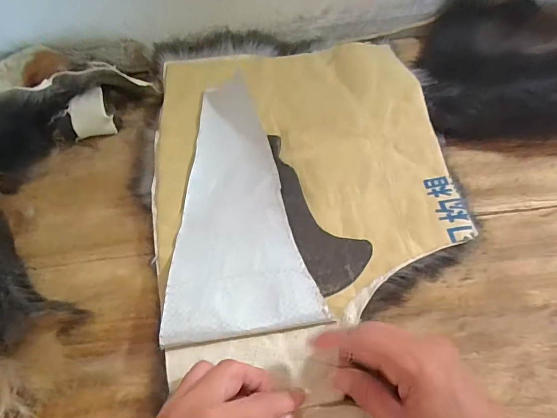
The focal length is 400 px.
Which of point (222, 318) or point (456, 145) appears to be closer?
point (222, 318)

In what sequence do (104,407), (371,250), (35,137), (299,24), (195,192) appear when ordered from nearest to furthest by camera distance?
(104,407)
(371,250)
(195,192)
(35,137)
(299,24)

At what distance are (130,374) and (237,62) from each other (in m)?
0.351

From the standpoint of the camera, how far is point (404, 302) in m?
0.314

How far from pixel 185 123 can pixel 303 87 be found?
13.4cm

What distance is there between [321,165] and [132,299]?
0.688ft

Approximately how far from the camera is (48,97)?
390 mm

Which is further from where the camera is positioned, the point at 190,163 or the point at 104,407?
the point at 190,163

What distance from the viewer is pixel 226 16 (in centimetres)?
47.9

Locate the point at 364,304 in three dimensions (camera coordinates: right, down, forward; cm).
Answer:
(6.6, 7.4, 30.9)

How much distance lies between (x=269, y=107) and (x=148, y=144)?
0.134 m

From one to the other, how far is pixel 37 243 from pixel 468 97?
0.435 metres

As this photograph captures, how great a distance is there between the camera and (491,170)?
38.3 centimetres

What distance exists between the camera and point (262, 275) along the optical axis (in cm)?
32.2

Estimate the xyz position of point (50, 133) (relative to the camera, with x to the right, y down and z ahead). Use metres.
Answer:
(-0.254, -0.084, 0.447)

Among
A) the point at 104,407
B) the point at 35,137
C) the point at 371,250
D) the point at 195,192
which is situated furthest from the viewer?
the point at 35,137

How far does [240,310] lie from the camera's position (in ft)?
1.000

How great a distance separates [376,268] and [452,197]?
0.097m

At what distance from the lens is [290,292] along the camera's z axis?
310 mm

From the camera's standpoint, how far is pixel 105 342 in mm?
317

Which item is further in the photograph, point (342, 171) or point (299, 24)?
point (299, 24)

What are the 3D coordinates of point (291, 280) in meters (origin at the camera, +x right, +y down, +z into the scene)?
(0.010, 0.056, 0.316)

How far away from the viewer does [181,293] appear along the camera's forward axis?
31.1 centimetres
